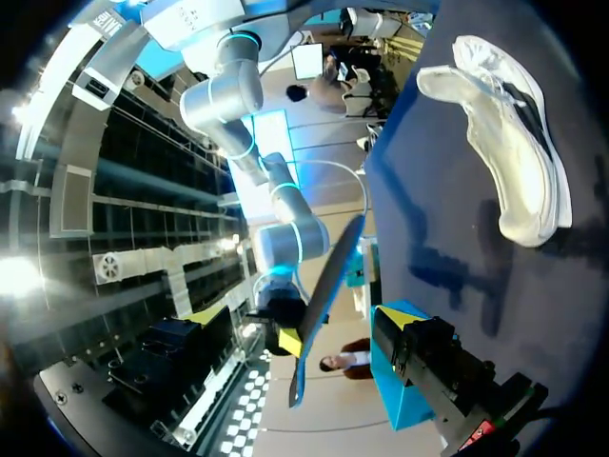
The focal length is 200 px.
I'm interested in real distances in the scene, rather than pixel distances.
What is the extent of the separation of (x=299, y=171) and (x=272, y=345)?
1.95 meters

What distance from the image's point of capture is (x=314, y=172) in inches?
82.06

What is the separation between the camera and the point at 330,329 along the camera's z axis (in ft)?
8.34

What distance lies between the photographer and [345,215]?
91.97 inches

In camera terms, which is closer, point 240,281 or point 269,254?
point 269,254

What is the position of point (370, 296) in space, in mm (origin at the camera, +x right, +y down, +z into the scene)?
(619, 575, 1700)

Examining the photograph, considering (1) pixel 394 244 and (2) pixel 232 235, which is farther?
(2) pixel 232 235

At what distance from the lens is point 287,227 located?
19.09 inches

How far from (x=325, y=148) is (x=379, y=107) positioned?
808 millimetres

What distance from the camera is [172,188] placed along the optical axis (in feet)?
13.62

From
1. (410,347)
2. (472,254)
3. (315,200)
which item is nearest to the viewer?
(410,347)

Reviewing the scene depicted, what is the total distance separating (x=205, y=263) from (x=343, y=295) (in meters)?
4.42

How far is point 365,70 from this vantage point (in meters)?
1.43

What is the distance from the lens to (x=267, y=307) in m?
0.31

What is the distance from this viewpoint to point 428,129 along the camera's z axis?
35.5 cm

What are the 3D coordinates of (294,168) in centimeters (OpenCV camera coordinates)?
(-8.3, -66.1, 196.7)

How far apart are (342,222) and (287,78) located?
211.1 centimetres

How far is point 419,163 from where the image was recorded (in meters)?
0.45

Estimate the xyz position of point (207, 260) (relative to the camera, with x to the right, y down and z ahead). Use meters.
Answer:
(-2.837, 0.809, 5.531)

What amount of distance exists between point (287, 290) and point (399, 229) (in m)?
0.49

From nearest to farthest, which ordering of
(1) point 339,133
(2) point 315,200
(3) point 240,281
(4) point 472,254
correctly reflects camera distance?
1. (4) point 472,254
2. (1) point 339,133
3. (2) point 315,200
4. (3) point 240,281

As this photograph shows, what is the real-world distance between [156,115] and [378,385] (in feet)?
19.38

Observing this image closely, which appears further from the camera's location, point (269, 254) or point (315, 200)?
point (315, 200)
